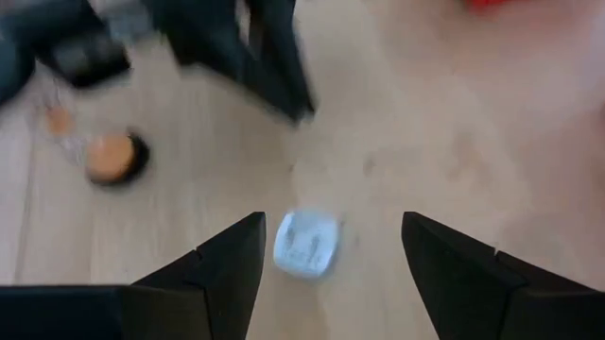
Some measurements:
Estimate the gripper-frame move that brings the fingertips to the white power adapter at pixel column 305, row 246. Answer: 1.0 centimeters to the left / 3.1 centimeters down / 3.1 centimeters forward
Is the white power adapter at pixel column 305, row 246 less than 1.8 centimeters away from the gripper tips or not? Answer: No
